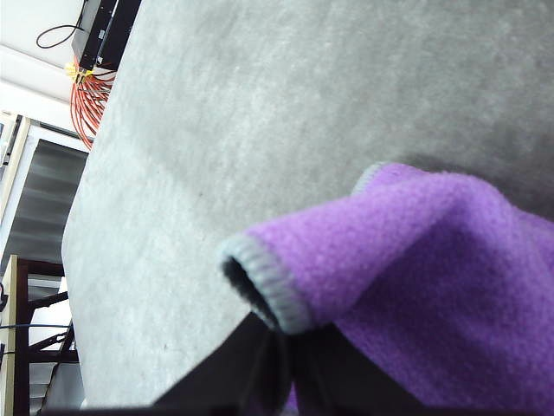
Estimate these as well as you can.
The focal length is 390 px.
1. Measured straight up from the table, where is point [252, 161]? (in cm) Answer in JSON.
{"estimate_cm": 0.0}
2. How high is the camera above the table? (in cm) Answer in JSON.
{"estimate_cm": 14.1}
